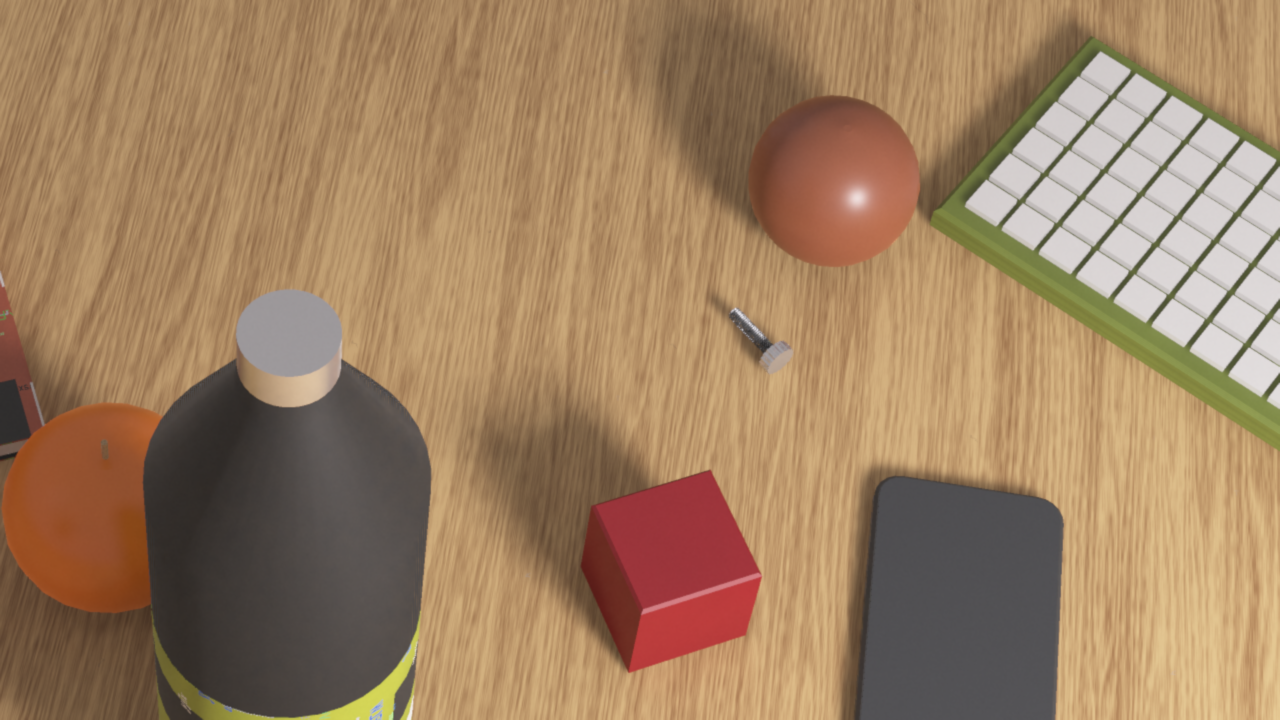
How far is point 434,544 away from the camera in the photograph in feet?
3.82

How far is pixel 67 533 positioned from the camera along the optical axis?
1.08 metres

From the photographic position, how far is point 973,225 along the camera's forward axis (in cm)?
126.1

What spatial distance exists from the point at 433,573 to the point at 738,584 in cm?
12.6

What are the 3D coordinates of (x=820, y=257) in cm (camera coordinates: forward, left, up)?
(122.4, -7.5, 4.3)

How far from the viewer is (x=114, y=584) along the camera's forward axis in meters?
1.09

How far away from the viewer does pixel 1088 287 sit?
1.25 meters

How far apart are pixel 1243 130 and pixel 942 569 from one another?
0.890 feet

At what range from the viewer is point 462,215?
125.3cm

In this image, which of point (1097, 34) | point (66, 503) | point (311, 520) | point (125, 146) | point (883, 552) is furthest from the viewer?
point (1097, 34)

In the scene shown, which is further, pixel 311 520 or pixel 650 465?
pixel 650 465

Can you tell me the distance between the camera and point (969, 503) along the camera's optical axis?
3.904 feet

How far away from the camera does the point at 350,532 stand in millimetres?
876

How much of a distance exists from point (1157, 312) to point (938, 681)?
20.5 cm

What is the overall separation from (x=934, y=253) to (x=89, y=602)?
397mm

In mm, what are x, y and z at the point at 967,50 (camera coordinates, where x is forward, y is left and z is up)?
(1333, -148, 140)

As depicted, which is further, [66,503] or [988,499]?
[988,499]
